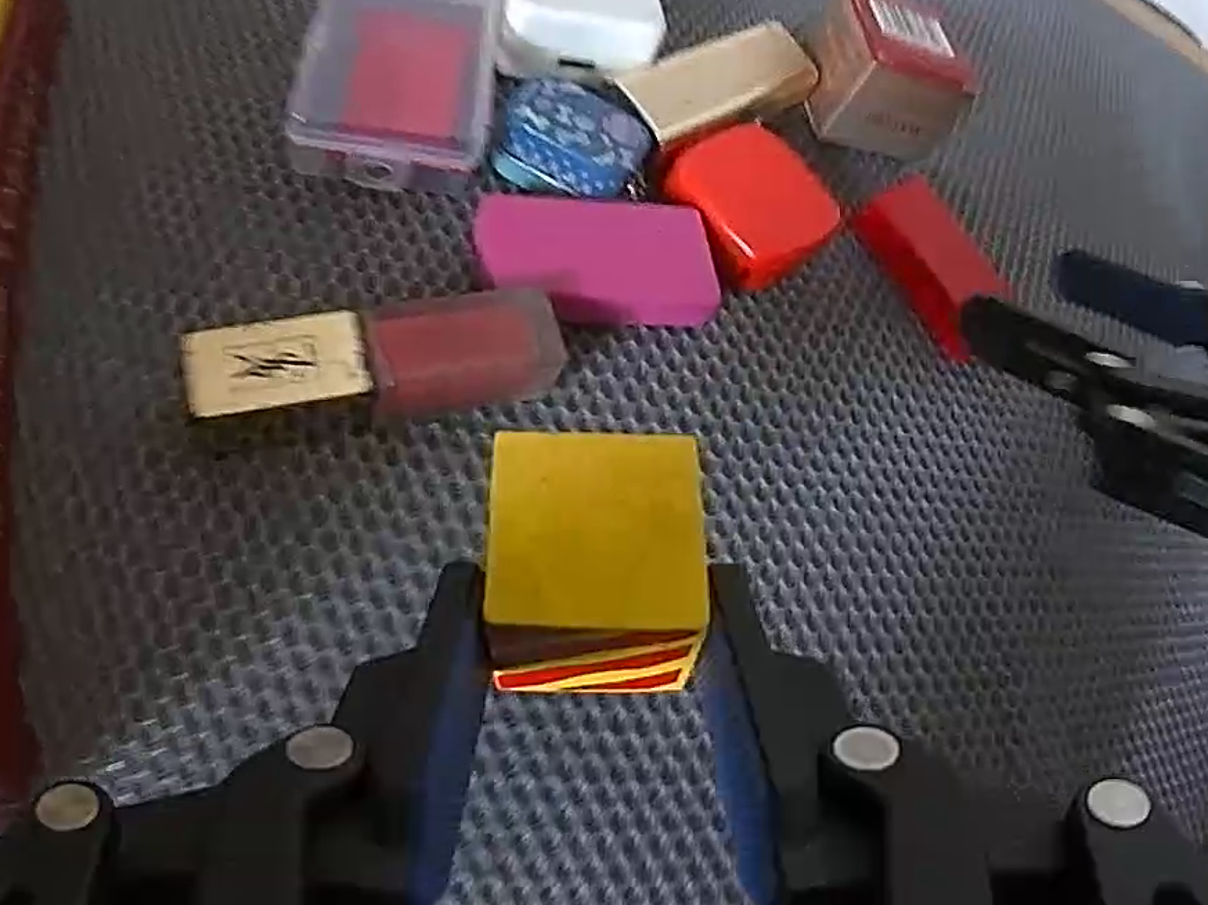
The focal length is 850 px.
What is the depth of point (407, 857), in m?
0.068
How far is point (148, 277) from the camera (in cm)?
18.1
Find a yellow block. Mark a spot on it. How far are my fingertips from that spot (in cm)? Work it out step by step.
Where the fingertips would meet: pixel (589, 577), depth ~ 13.1 cm
Yellow block: pixel (590, 537), depth ~ 10.8 cm
Ahead = object depth - fingertip depth = 10.8 - 13.1 = -2.3 cm
Right of the fingertips ~ 0.0 cm
Down from the fingertips ~ -1.1 cm
Distance = sqrt(ahead**2 + right**2 + down**2) = sqrt((-2.3)**2 + 0.0**2 + (-1.1)**2) = 2.5 cm
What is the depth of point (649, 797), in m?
0.168
